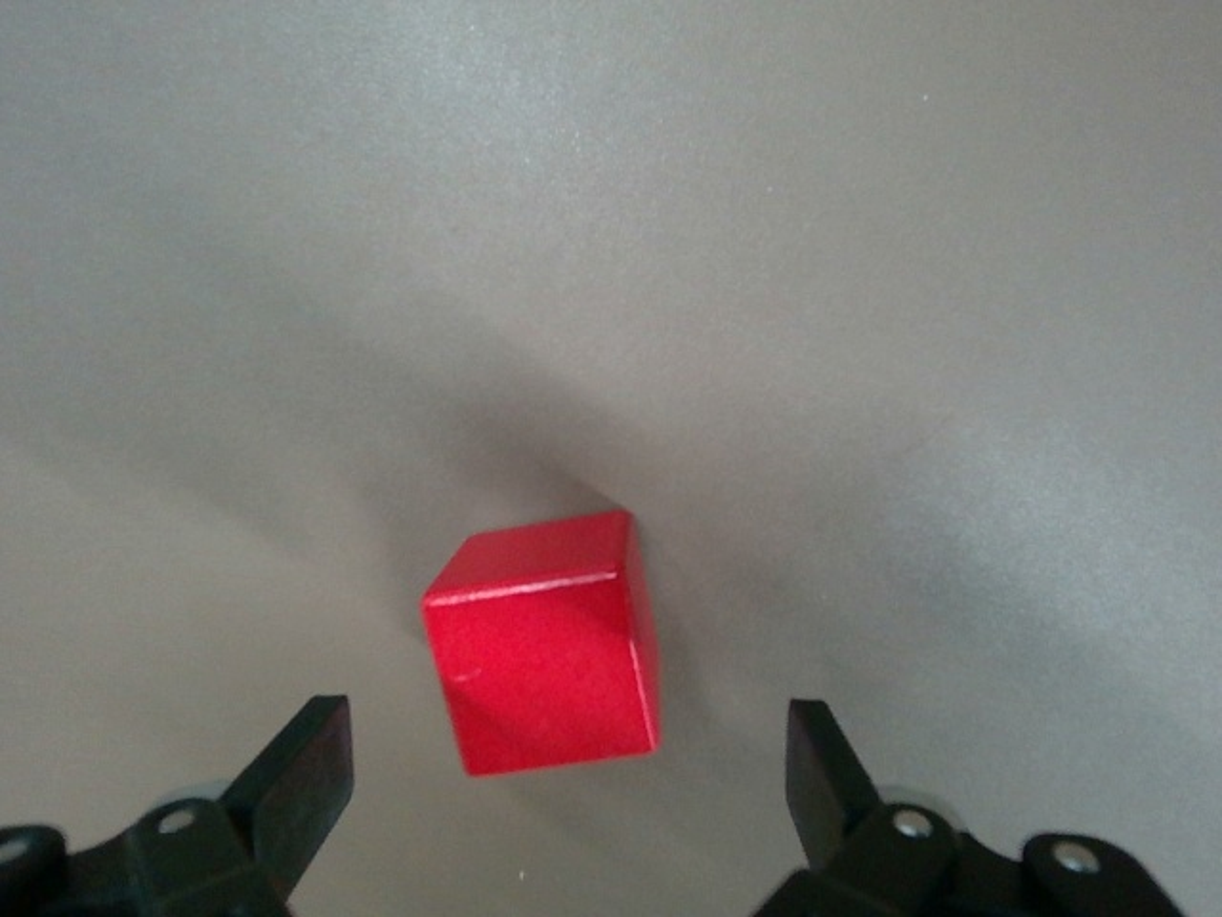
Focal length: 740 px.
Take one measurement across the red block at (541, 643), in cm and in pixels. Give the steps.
Actual size: about 6.4 cm
Endpoints: (521, 525), (563, 764)
Size in the image = sqrt((563 - 521)^2 + (764 - 525)^2) = 243 px
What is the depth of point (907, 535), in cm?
21.2
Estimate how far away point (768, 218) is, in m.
0.196
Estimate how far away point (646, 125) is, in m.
0.192
